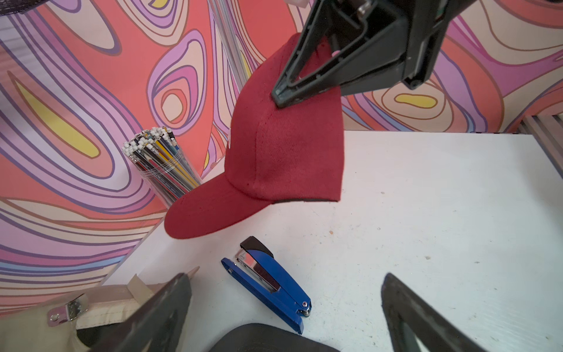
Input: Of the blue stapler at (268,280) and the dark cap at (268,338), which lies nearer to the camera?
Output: The nearer one is the dark cap.
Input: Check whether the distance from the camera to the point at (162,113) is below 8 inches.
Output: Nope.
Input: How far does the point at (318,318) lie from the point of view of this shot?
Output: Approximately 25.5 centimetres.
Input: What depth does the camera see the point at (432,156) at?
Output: Looks like 40.8 centimetres.
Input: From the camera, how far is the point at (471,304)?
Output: Approximately 22.8 centimetres.
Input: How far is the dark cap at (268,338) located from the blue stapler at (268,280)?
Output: It comes to 6.2 centimetres.
